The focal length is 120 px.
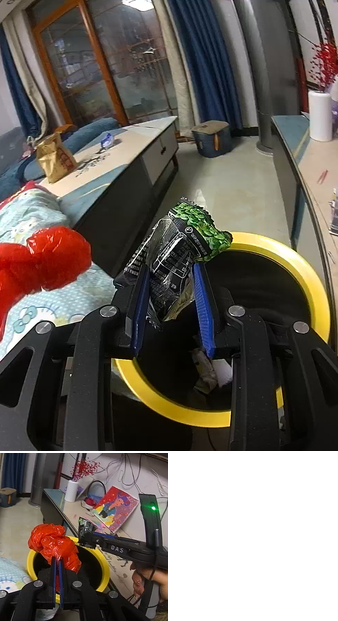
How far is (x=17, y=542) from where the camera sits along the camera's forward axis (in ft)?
3.314

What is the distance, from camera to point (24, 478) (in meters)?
1.680

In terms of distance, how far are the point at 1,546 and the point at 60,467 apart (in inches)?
58.75

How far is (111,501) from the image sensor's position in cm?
87.1

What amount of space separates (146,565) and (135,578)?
1.42 inches

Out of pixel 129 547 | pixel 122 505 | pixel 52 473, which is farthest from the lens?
pixel 52 473

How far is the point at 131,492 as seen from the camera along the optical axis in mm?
773

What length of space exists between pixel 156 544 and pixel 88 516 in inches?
30.52

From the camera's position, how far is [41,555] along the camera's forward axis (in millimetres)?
392

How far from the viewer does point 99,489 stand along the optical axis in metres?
1.035

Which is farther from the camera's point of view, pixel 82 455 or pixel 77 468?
pixel 82 455

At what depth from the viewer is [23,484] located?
1735mm

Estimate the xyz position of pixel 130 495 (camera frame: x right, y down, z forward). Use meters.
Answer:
(0.362, -0.294, 0.778)

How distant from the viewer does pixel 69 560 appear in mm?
134

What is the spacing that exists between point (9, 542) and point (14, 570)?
0.940 metres

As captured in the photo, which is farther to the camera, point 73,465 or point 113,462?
point 73,465

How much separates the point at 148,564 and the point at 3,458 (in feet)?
6.821

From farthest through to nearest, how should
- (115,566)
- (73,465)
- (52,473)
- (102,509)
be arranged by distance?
1. (52,473)
2. (73,465)
3. (102,509)
4. (115,566)

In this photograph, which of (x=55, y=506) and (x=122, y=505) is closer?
(x=122, y=505)

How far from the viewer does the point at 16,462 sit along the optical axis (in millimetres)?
1345

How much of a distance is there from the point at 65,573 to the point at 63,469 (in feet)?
6.224

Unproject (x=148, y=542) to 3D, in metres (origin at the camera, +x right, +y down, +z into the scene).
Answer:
(0.096, 0.009, 0.152)

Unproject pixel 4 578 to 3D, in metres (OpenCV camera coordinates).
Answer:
(-0.153, 0.086, 0.184)
